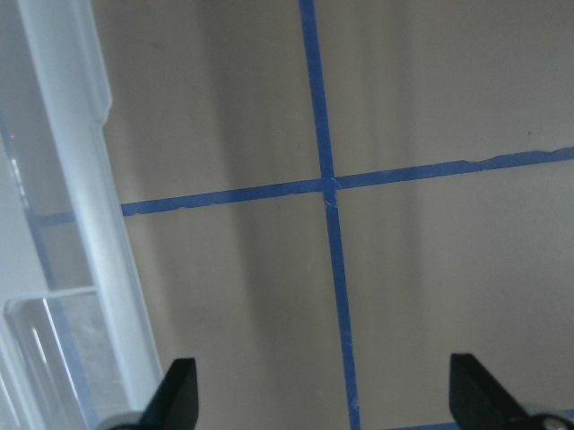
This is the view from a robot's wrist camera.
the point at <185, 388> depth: 130 mm.
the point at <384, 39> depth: 289 mm.
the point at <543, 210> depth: 322 mm.
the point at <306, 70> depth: 295 mm.
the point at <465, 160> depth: 312 mm.
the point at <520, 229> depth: 327 mm.
